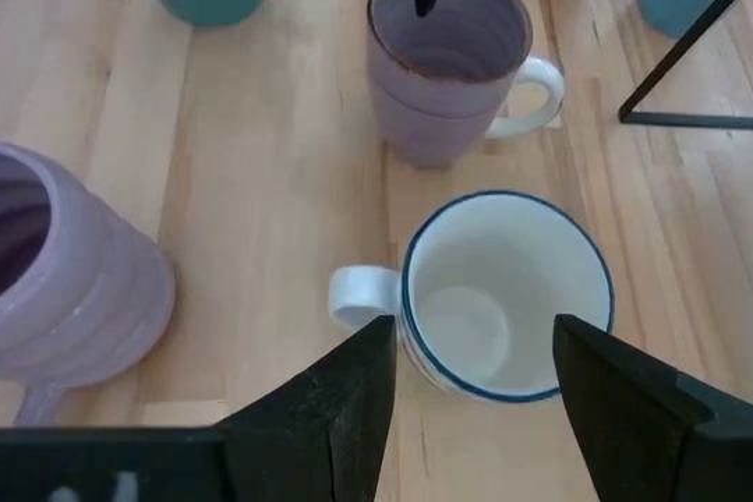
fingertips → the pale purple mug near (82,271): 16 cm
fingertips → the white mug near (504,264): 14 cm
